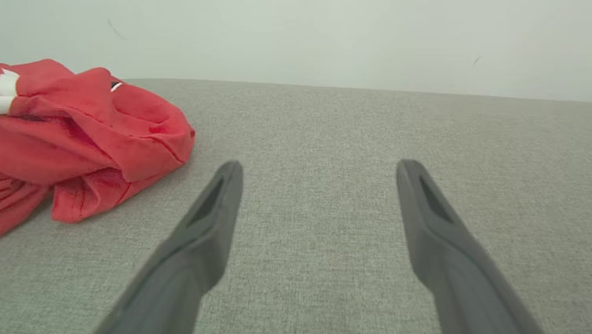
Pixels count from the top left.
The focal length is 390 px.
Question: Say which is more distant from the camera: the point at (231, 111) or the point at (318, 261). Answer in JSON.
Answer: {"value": "point at (231, 111)"}

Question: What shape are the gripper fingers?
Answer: Long and tapered, with rounded tips

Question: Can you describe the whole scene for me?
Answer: A grey, fabric-like surface fills most of the view, with a plain pale wall behind it. Bunched-up red cloth with white patches lies on the left, and two blurry grey gripper fingers reach in from the bottom.

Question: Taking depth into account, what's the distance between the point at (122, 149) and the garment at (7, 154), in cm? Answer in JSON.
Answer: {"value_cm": 6.6}

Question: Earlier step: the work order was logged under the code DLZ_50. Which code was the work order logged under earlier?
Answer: The work order was logged under the code DLZ_50.

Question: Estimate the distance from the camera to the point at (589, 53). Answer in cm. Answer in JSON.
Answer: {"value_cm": 58.5}

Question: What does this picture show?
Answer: A crumpled piece of red fabric with some white on it lies on a grey textured surface, with two dark gripper fingers in the foreground.

